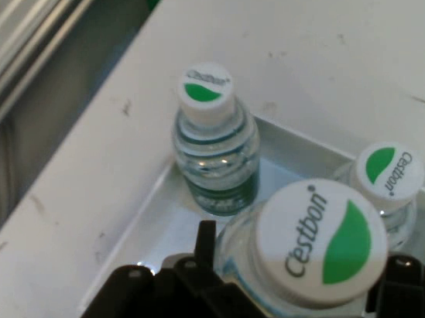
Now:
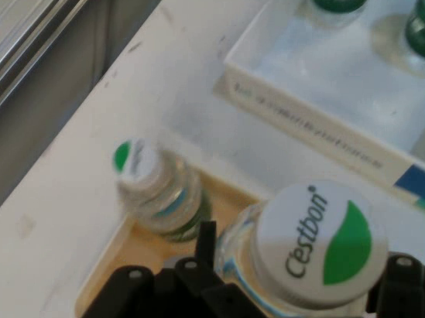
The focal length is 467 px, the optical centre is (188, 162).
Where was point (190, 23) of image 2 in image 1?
[61, 218]
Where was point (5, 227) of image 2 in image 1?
out of view
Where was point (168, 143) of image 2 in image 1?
out of view
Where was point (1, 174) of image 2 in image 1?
out of view
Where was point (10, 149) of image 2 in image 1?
out of view
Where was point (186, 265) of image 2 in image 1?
on the gripper
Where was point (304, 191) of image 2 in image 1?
moved
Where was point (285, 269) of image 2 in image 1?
moved
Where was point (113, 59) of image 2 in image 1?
[21, 196]
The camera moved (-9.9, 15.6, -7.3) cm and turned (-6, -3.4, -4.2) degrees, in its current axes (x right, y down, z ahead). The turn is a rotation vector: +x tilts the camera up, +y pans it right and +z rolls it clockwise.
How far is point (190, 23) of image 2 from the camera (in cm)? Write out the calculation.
Same point in image 1: (61, 218)
Lens distortion: small
Without the rotation = (61, 218) rotated by (6, 3.4, 4.2) degrees = (89, 160)
Disparity in y = 160 - 23 = 137 px
Pixels from centre = 160 - 162 = -2 px
Depth = (focal length * move down - pixels from centre * move ahead) / disparity = (467 * 15.6 - (-2) * (-7.3)) / 137 = (7285.2 - 14.6) / 137 = 7270.6 / 137 = 53.1 cm
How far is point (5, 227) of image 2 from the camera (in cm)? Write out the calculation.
Same point in image 1: out of view, so can't triangulate
Estimated depth ≈ 49.7 cm
